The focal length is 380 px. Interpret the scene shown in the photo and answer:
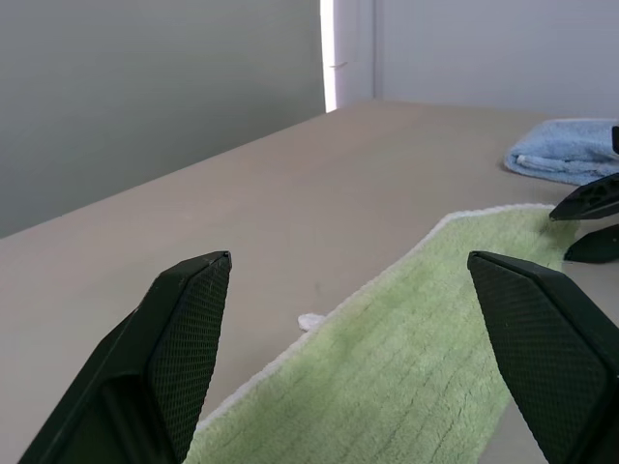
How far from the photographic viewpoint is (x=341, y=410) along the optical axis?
200mm

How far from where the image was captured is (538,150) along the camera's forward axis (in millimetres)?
434

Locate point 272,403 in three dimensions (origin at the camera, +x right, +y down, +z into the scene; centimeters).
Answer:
(-2.0, 9.3, 20.6)

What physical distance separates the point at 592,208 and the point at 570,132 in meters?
0.20

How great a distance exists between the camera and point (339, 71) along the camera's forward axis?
2.969 feet

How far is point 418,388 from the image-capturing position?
0.21 metres

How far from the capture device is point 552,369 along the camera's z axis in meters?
0.07

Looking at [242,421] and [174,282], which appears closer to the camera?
[174,282]

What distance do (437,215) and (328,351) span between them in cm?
20.4

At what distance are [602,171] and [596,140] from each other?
35 millimetres

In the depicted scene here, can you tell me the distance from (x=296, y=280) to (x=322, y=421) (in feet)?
0.43

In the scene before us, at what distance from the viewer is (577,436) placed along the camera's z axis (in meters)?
0.06

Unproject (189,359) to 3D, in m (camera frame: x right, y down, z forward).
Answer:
(-0.023, 0.024, 0.072)

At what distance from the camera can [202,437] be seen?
0.19 meters

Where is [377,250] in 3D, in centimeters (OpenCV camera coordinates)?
(5.9, 1.6, 33.5)

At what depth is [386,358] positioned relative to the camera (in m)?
0.23

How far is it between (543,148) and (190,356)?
18.78 inches

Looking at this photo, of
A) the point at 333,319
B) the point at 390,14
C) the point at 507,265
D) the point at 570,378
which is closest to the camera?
the point at 570,378

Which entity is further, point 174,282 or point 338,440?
point 338,440

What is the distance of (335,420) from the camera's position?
19.5 cm

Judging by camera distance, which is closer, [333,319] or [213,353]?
[213,353]

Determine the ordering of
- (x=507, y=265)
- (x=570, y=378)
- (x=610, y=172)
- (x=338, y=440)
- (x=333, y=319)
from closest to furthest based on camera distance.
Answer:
(x=570, y=378)
(x=507, y=265)
(x=338, y=440)
(x=333, y=319)
(x=610, y=172)

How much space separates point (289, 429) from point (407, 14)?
86.2 cm
